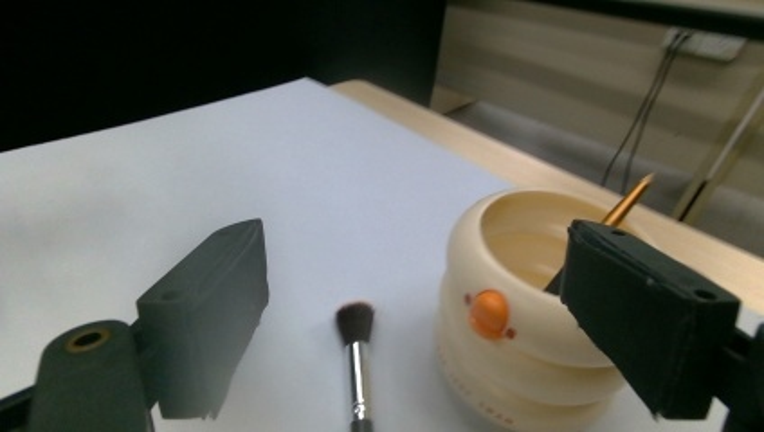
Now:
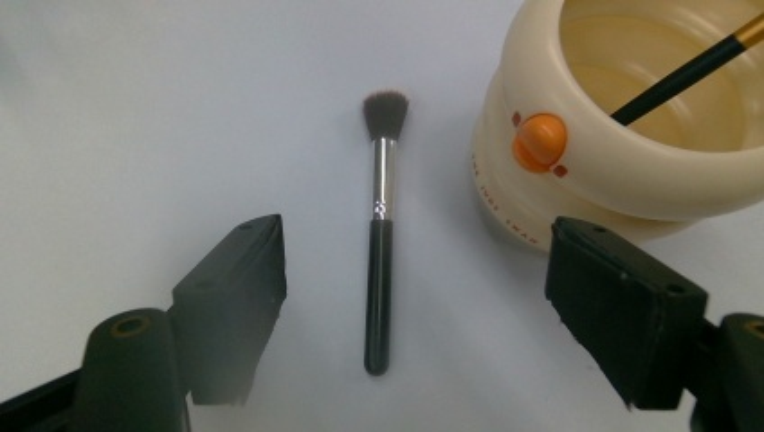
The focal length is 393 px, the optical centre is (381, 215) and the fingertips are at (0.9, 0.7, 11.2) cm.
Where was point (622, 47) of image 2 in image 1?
[531, 255]
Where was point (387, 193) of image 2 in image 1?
[364, 392]
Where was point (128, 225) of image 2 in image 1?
out of view
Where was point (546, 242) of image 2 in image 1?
[522, 420]
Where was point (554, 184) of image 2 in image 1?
[509, 349]
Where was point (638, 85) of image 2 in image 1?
[548, 279]
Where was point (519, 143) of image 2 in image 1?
[474, 317]
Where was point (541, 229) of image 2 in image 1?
[513, 406]
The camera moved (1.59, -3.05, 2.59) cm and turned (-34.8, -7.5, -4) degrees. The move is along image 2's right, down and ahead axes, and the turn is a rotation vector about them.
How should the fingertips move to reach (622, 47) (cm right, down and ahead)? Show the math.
Match in image 1: (531, 255)
Lens distortion: small
With the camera's turn undone = (531, 255) rotated by (34.8, 7.5, 4) degrees = (625, 7)
Parallax in y = 7 - 47 = -40 px
Pixels from centre = 7 - 215 = -208 px
Depth = (focal length * move down - pixels from centre * move ahead) / parallax = (393 * (-3.05) - (-208) * 2.59) / (-40) = (-1198.65 - (-538.72)) / (-40) = -659.93 / (-40) = 16.5 cm
Right of the camera ≈ 10.3 cm
Down from the camera ≈ -7.1 cm
Offset = (right, down, depth) - fingertips = (10.3, -7.1, 16.5) - (0.9, 0.7, 11.2) = (9.4, -7.8, 5.3) cm
Is that point where the fingertips would close? no
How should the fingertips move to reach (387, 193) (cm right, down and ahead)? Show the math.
Match in image 1: (364, 392)
Lens distortion: small
With the camera's turn undone = (364, 392) rotated by (34.8, 7.5, 4) degrees = (413, 142)
Parallax in y = 142 - 193 = -51 px
Pixels from centre = 142 - 215 = -73 px
Depth = (focal length * move down - pixels from centre * move ahead) / parallax = (393 * (-3.05) - (-73) * 2.59) / (-51) = (-1198.65 - (-189.07)) / (-51) = -1009.58 / (-51) = 19.8 cm
Right of the camera = (x - centre x) * depth / focal length = (387 - 381) * 19.8 / 393 = 0.3 cm
Down from the camera = (y - centre y) * depth / focal length = (193 - 215) * 19.8 / 393 = -1.1 cm
Offset = (right, down, depth) - fingertips = (0.3, -1.1, 19.8) - (0.9, 0.7, 11.2) = (-0.6, -1.8, 8.6) cm
Is that point where the fingertips would close? no
